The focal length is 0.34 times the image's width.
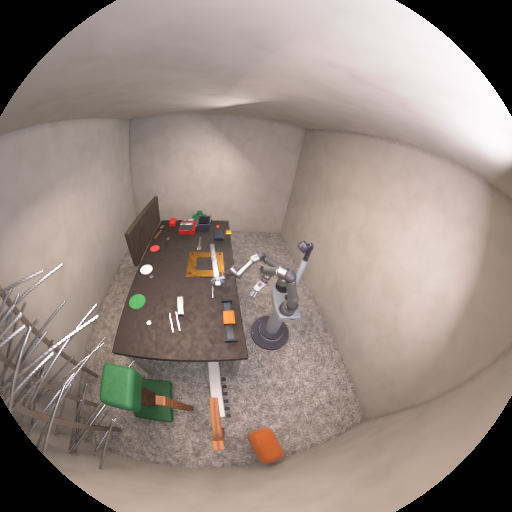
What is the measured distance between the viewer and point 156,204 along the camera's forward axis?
2.27 m

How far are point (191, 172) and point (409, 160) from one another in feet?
11.87

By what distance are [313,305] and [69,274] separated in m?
3.69

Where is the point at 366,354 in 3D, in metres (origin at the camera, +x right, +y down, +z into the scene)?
(1.354, 1.207, 1.618)

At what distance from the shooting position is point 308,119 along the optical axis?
1896mm

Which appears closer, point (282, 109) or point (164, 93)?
point (164, 93)

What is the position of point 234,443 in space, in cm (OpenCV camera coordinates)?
(-22.4, 195.1, 106.4)

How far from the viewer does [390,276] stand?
1.45 meters

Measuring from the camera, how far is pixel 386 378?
1.22 m

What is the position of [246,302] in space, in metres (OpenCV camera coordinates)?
(-0.147, 0.722, 2.661)

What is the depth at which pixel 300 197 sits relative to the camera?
3430 millimetres

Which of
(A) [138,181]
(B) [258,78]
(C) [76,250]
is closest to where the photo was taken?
(B) [258,78]

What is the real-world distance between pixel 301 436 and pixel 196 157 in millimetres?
4707

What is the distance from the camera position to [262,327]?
7.213 feet

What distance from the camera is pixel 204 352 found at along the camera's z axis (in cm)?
117.2

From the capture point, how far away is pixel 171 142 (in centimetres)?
267.3

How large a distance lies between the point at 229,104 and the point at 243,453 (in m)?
4.12

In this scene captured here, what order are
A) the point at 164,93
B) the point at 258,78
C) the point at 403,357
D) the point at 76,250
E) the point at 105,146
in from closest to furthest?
the point at 258,78
the point at 164,93
the point at 403,357
the point at 76,250
the point at 105,146

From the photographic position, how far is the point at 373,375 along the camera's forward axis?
141.8 cm

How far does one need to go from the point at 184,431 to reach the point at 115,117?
4447mm

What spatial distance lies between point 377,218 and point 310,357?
76.88 inches

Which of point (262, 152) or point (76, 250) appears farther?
point (262, 152)

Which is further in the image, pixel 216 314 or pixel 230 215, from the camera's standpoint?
pixel 230 215
